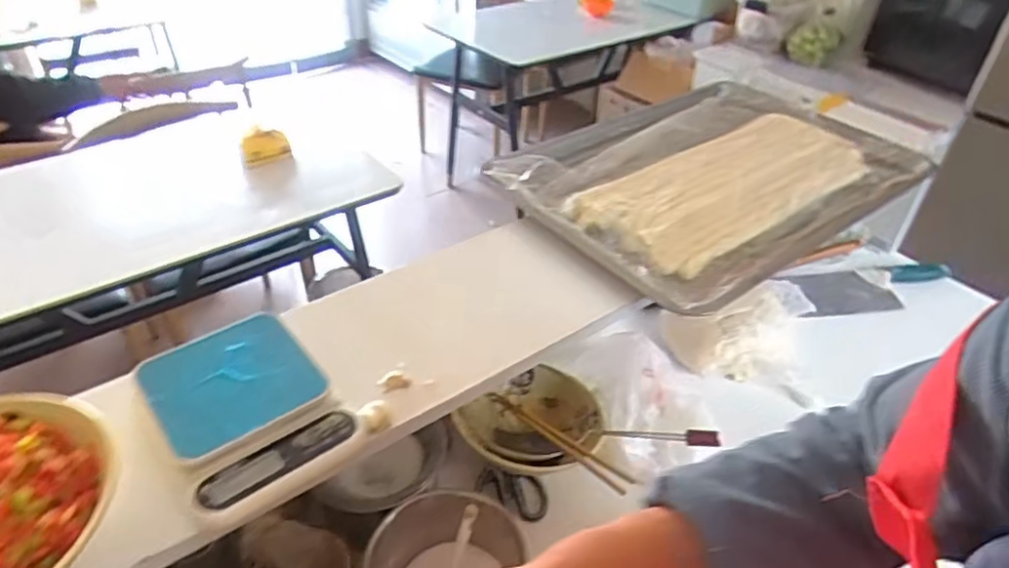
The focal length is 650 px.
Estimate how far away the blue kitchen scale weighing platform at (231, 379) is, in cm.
57.4
